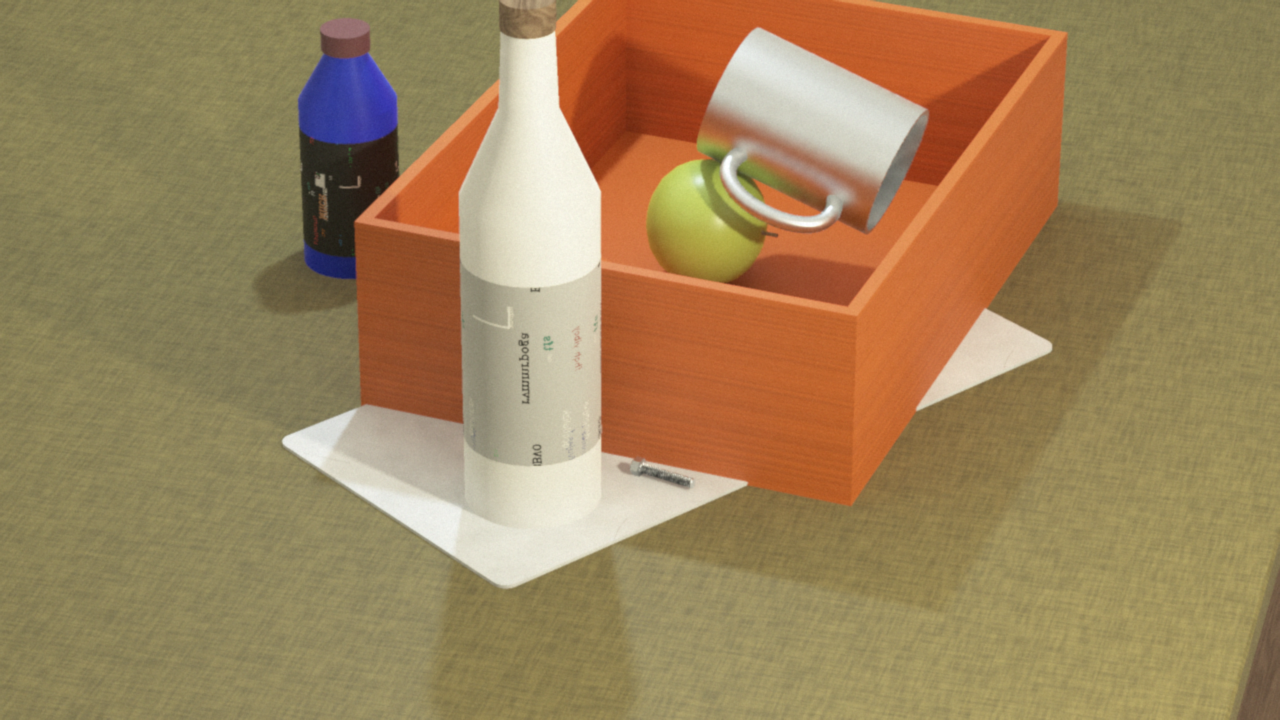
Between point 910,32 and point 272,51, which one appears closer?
point 910,32

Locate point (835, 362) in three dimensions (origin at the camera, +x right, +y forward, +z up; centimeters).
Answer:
(10.7, 223.3, -0.1)

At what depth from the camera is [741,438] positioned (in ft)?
7.476

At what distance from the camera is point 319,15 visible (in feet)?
9.355

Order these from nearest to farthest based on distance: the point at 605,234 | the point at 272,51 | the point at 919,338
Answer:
the point at 919,338
the point at 605,234
the point at 272,51

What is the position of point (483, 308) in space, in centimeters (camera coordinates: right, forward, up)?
(-8.4, 218.9, 2.8)

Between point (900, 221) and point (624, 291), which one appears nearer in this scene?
point (624, 291)

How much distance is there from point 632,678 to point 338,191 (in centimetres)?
48.1

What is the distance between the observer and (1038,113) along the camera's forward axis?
2.508m

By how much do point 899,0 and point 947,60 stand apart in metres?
0.313

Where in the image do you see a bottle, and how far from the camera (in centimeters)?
(530, 296), 217.6 centimeters

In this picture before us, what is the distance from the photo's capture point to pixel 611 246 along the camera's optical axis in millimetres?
2539

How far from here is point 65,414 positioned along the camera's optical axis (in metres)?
2.359

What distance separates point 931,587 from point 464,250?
309mm

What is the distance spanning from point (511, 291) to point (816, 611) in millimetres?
235

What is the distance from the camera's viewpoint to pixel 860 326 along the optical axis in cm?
222.4

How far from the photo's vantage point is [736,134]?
2.429m

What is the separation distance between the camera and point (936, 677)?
6.959ft
